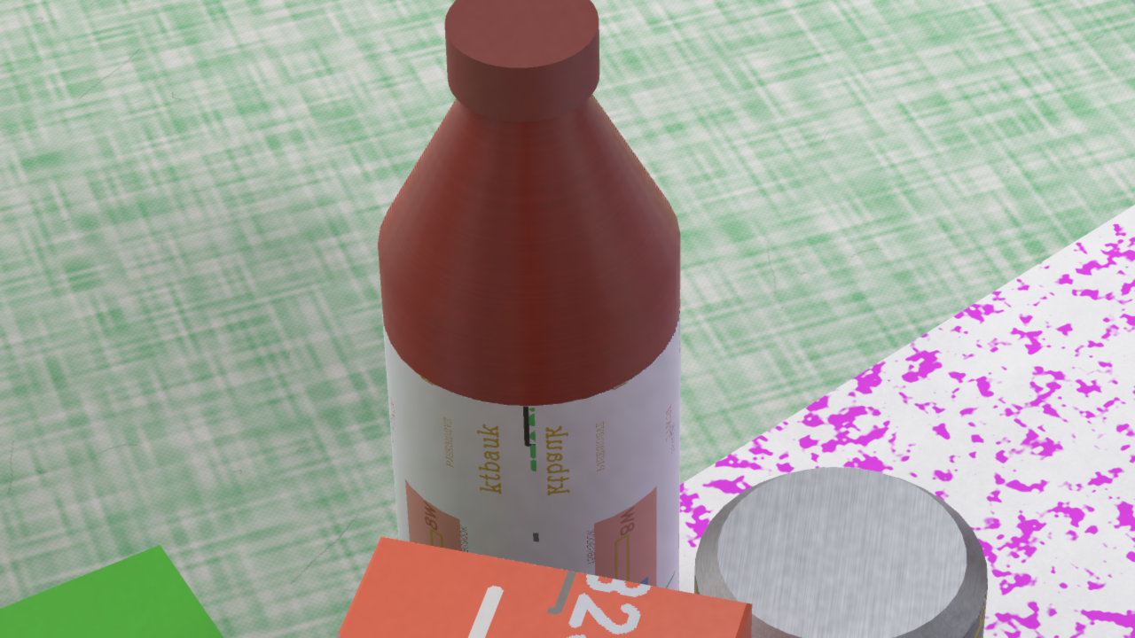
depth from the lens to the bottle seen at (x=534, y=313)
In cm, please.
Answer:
In camera coordinates, the bottle seen at (x=534, y=313) has a depth of 65.8 centimetres.
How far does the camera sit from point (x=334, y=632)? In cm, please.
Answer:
Point (x=334, y=632) sits 77.4 centimetres from the camera.
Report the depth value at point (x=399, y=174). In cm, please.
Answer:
Measured from the camera, point (x=399, y=174) is 90.2 centimetres away.
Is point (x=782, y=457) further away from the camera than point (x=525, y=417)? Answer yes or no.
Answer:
yes
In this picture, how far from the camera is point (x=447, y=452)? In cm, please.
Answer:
The z-distance from the camera to point (x=447, y=452) is 68.7 centimetres.
